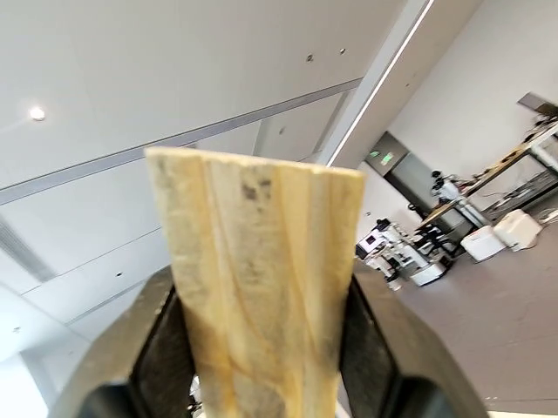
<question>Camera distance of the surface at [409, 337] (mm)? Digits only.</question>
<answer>57</answer>
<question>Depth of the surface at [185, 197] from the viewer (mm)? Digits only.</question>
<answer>61</answer>
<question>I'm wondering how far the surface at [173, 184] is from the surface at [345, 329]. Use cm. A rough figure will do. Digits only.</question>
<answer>6</answer>
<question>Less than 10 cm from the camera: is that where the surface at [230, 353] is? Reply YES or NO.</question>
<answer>YES.</answer>
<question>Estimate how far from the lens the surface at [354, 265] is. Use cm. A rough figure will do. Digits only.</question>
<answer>7</answer>
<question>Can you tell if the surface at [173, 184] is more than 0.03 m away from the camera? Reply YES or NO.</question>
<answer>YES.</answer>
